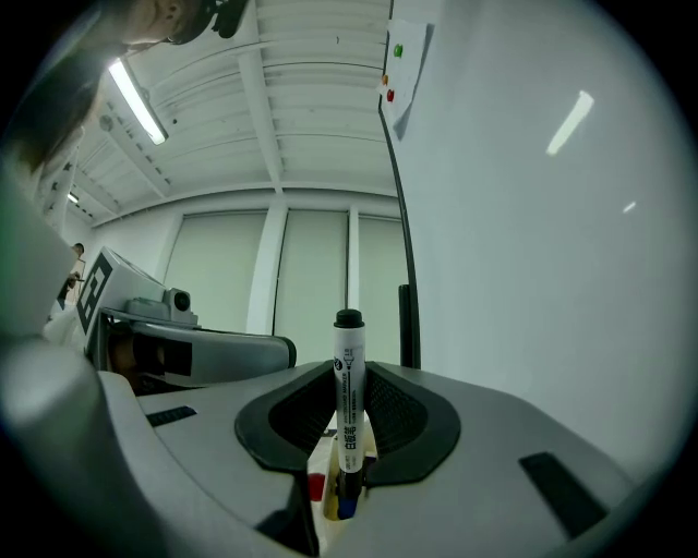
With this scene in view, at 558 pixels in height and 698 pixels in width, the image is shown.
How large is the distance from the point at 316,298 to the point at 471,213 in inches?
69.34

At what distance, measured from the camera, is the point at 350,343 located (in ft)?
0.295

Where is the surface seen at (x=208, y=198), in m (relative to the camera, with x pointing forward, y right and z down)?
(1.784, -1.996, -1.107)

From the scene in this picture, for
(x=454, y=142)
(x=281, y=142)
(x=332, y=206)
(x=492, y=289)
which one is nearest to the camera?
(x=492, y=289)

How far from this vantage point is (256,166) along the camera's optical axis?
165.3cm

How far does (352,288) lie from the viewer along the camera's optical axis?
1.770 metres

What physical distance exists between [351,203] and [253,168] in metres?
1.336

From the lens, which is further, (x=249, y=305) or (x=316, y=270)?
(x=316, y=270)

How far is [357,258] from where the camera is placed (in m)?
1.868

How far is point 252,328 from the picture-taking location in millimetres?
1445

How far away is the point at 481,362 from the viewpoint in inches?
3.72

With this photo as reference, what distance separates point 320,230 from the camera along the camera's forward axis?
200.4 centimetres

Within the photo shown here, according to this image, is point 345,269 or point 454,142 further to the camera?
point 345,269

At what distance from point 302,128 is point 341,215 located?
1.124 metres

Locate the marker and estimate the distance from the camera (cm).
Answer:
(346, 365), 9.1 cm

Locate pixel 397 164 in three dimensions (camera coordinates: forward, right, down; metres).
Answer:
(0.273, 0.091, -0.216)

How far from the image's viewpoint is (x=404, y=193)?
250mm

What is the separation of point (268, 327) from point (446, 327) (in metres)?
1.732
